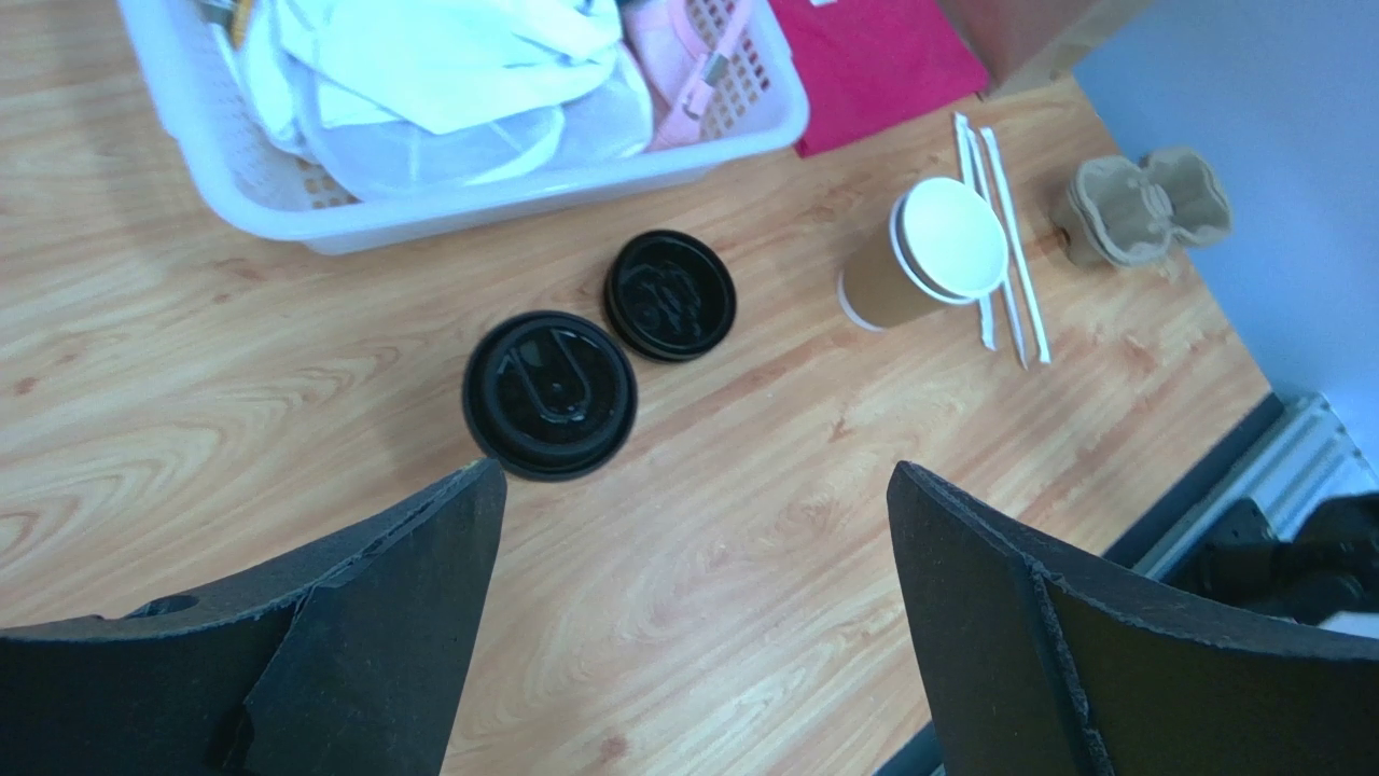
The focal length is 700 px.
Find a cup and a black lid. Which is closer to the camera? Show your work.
Cup: at (927, 265), depth ≈ 45.9 cm
Black lid: at (547, 375), depth ≈ 34.7 cm
Depths: 34.7 < 45.9
Answer: black lid
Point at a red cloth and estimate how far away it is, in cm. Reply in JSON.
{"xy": [888, 66], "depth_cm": 63.0}
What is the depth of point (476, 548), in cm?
13.2
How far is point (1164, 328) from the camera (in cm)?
69.8
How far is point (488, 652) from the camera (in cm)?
39.6
